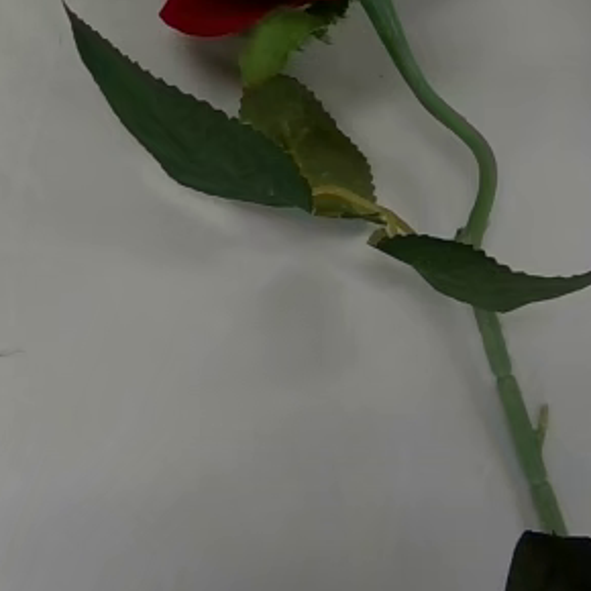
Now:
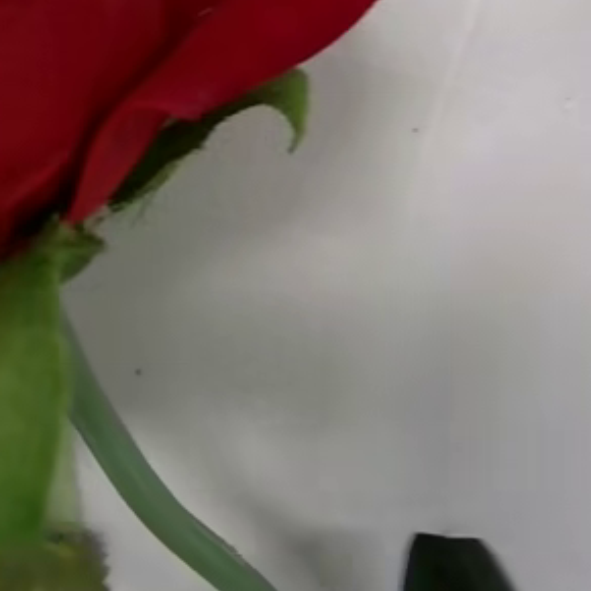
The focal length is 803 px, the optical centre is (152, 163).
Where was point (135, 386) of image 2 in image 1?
[385, 84]
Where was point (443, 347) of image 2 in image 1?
[528, 49]
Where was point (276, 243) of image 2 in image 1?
[443, 6]
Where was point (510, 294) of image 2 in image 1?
[555, 20]
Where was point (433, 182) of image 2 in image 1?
out of view
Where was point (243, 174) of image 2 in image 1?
out of view
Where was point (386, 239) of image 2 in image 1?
out of view
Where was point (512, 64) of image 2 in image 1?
out of view
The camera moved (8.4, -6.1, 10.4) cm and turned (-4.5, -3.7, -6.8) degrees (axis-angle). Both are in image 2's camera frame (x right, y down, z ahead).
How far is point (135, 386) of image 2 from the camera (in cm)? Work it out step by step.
In image 1: (385, 84)
Lens distortion: small
Without the rotation = (385, 84) rotated by (4.5, 3.7, 6.8) degrees = (457, 50)
Parallax in y = 50 − 386 = -336 px
Pixels from centre = 50 − 163 = -113 px
Depth = (focal length × move down − pixels from centre × move ahead) ÷ parallax = (803 × (-6.1) − (-113) × 10.4) ÷ (-336) = (-4898.3 − (-1175.2)) ÷ (-336) = -3723.1 ÷ (-336) = 11.1 cm
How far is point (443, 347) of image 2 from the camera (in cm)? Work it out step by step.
In image 1: (528, 49)
Lens distortion: small
Without the rotation = (528, 49) rotated by (4.5, 3.7, 6.8) degrees = (614, 30)
Parallax in y = 30 − 347 = -317 px
Pixels from centre = 30 − 163 = -133 px
Depth = (focal length × move down − pixels from centre × move ahead) ÷ parallax = (803 × (-6.1) − (-133) × 10.4) ÷ (-317) = (-4898.3 − (-1383.2)) ÷ (-317) = -3515.1 ÷ (-317) = 11.1 cm
